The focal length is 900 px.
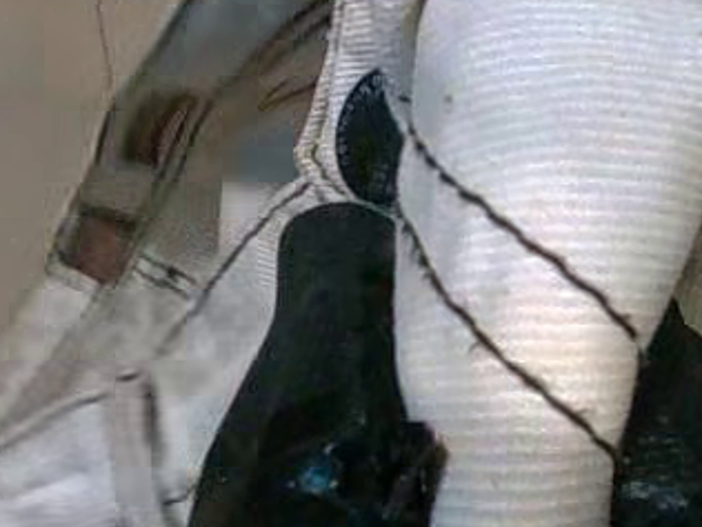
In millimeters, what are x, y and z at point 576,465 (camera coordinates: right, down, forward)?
(14, 13, 58)

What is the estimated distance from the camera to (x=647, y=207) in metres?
0.059

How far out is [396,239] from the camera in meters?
0.067

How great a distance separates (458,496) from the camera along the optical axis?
59 millimetres

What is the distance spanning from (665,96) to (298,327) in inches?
1.18

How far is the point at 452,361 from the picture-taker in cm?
6.0

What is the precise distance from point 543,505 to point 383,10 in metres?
0.041

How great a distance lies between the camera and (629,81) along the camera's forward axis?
0.192ft

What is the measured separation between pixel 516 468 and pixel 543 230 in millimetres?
15

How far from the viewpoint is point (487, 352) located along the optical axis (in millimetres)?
59

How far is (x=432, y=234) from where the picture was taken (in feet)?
0.206

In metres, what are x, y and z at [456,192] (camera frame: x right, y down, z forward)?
(0.007, -0.005, 0.062)

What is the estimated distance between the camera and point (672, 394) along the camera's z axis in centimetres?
6.2

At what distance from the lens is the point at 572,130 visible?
0.192 ft

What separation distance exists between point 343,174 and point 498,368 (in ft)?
0.147

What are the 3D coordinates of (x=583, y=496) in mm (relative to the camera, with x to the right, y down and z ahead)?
(15, 15, 58)
